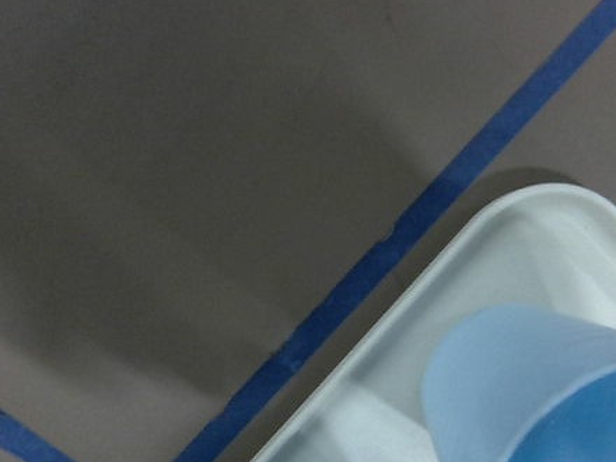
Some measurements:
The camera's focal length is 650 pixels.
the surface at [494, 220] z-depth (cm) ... 20.5
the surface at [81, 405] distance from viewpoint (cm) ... 20.2
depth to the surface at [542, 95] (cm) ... 20.5
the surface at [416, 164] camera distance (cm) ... 20.4
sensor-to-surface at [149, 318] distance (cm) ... 20.1
